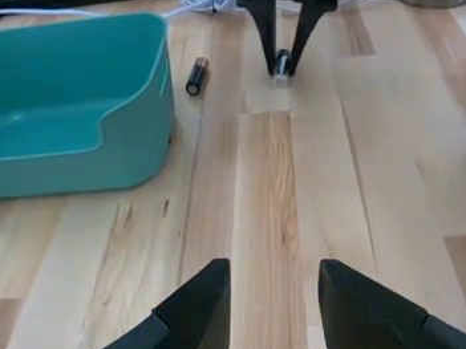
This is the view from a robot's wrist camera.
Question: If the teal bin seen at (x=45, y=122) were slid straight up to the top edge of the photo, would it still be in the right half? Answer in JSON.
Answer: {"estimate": "no"}

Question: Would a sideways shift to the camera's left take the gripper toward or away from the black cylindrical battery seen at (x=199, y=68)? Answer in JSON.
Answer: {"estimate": "toward"}

